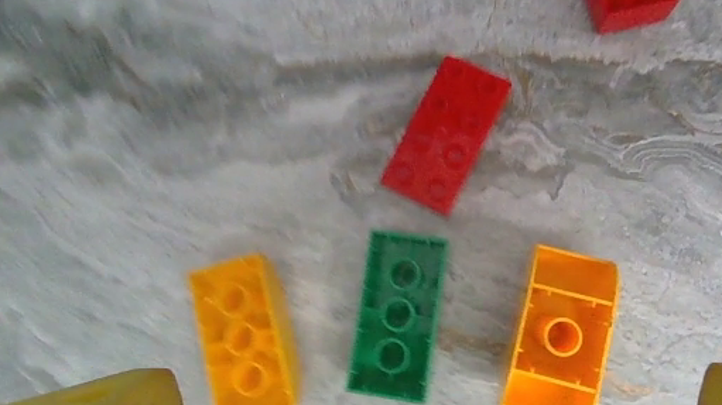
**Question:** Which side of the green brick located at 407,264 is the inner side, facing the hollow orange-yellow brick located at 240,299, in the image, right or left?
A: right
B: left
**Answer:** B

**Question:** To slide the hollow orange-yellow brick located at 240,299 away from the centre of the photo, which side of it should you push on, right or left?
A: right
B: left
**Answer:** A

